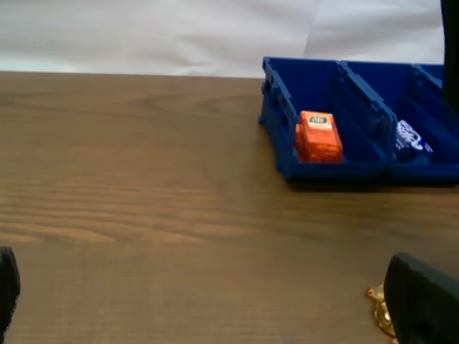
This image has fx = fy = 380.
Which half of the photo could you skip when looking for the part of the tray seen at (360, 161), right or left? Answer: left
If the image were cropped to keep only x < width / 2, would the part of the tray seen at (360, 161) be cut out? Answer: yes
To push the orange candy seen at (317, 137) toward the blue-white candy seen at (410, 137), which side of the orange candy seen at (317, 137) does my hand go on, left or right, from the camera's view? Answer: left
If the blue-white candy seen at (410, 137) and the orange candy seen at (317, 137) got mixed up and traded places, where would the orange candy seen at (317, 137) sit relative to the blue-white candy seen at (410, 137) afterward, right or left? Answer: right
